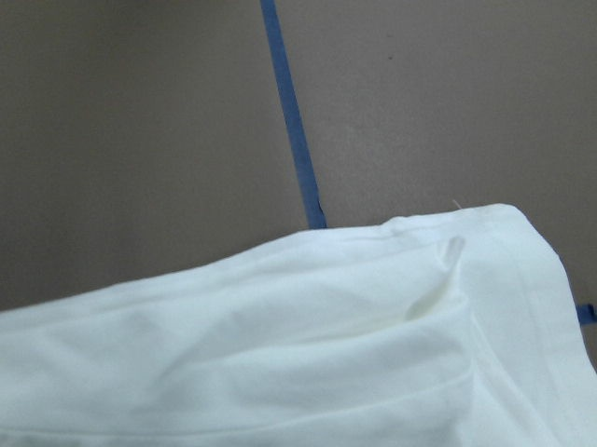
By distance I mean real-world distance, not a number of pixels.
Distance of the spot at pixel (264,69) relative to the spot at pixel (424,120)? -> 4.3 inches
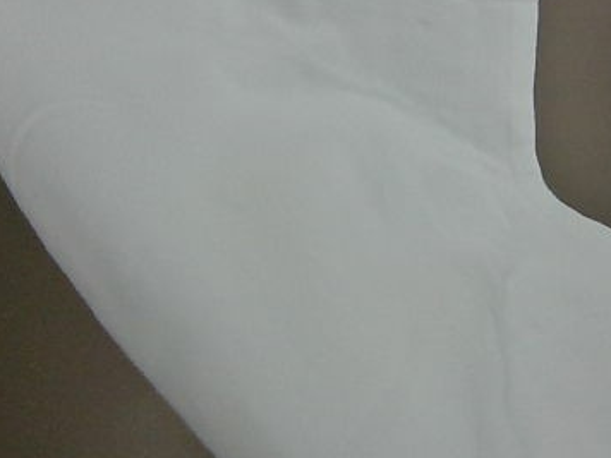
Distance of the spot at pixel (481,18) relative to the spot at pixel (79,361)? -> 11.0 inches
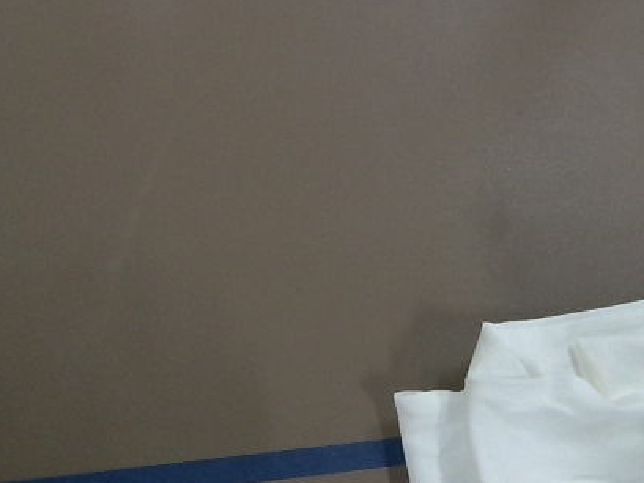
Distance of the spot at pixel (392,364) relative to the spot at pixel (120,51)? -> 7.1 inches
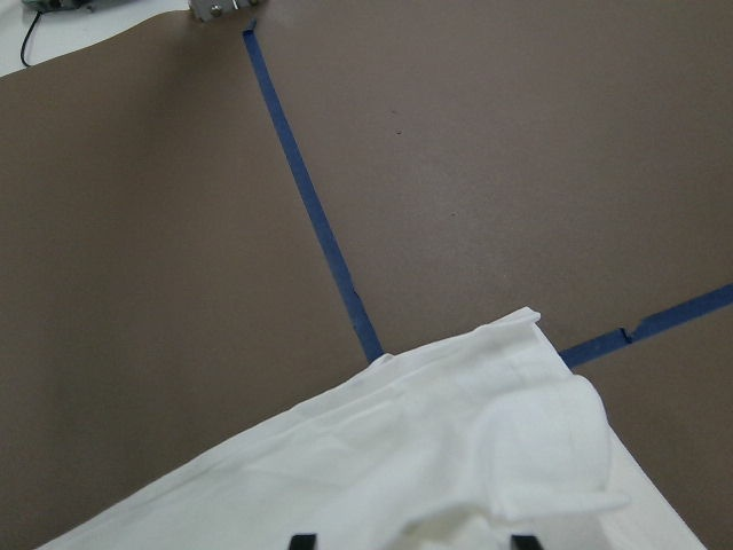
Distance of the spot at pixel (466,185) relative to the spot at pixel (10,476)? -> 12.1 inches
